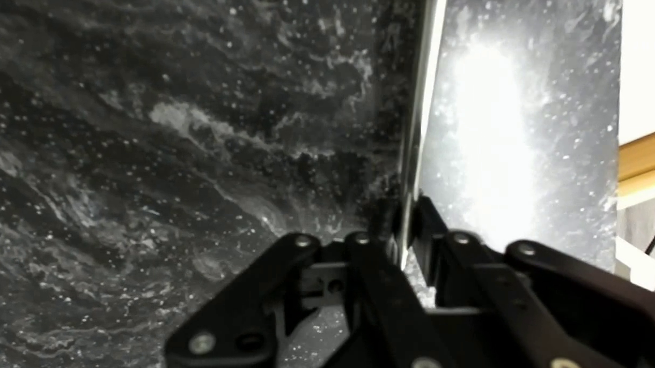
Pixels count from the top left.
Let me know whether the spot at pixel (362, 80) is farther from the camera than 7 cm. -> Yes.
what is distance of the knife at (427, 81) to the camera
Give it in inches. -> About 5.7 in.
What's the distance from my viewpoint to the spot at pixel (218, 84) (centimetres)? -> About 13.9 cm.
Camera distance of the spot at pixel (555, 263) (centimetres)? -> About 11.4 cm.
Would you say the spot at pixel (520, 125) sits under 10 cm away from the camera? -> No.
